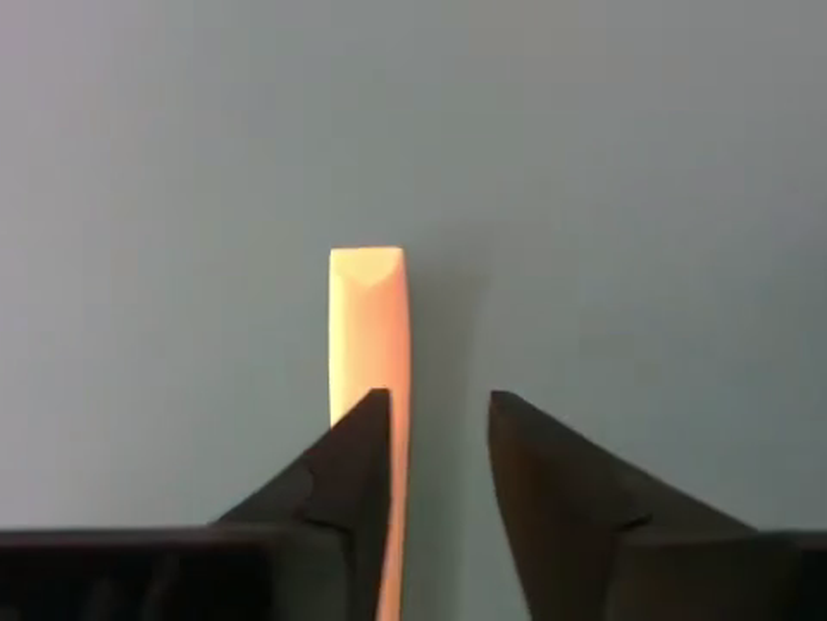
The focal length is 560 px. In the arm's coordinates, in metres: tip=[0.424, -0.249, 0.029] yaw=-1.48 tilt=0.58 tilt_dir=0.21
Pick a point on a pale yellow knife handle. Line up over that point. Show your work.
Pale yellow knife handle: at (367, 328)
Going straight down, the gripper lands at: (442, 420)
Offset right in the picture ≈ -0.016 m
Offset up in the picture ≈ 0.021 m
Picture right, in the arm's axes = (cos(yaw), sin(yaw)) = (cos(-1.48), sin(-1.48)) = (0.091, -0.996)
Picture up, in the arm's axes = (-sin(yaw), cos(yaw)) = (0.996, 0.091)
Move = offset right × picture right + offset up × picture up = -0.016 × (0.091, -0.996) + 0.021 × (0.996, 0.091) = (0.019, 0.018) m
New position = tip + move = (0.424, -0.249) + (0.019, 0.018) = (0.443, -0.231) m
Length of the move = √(0.019² + 0.018²) = 0.026 m
Lined up before the move (within 0.02 m)? 0.026 ≥ 0.02, so no
